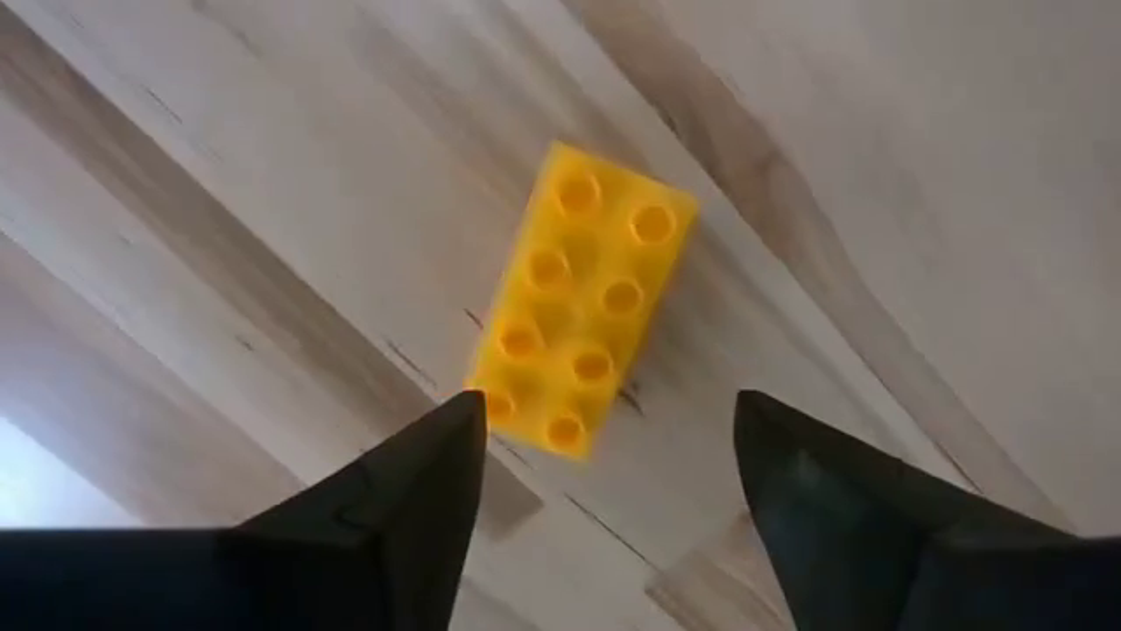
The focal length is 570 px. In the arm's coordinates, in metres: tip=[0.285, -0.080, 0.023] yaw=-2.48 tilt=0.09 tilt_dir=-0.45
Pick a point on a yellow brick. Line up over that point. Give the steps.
Yellow brick: at (578, 300)
Spot straight below the gripper: (614, 396)
Offset right in the picture ≈ -0.007 m
Offset up in the picture ≈ 0.021 m
Picture right, in the arm's axes = (cos(yaw), sin(yaw)) = (cos(-2.48), sin(-2.48)) = (-0.789, -0.614)
Picture up, in the arm's axes = (-sin(yaw), cos(yaw)) = (0.614, -0.789)
Move = offset right · picture right + offset up · picture up = -0.007 · (-0.789, -0.614) + 0.021 · (0.614, -0.789) = (0.018, -0.012) m
Target = tip + move = (0.285, -0.080) + (0.018, -0.012) = (0.303, -0.092) m
Distance to move = √(0.018² + (-0.012)²) = 0.022 m
Already lined up (within 0.02 m)? 0.022 ≥ 0.02, so no
